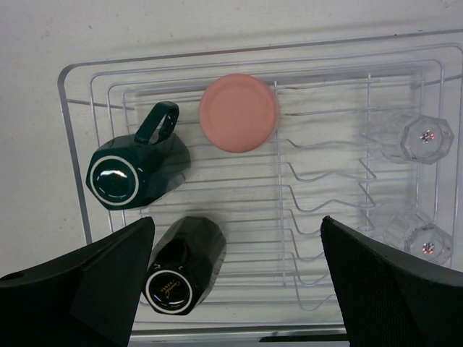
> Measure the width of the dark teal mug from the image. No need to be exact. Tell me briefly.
Best guess: 7 cm.
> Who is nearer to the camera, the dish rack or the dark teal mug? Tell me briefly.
The dark teal mug.
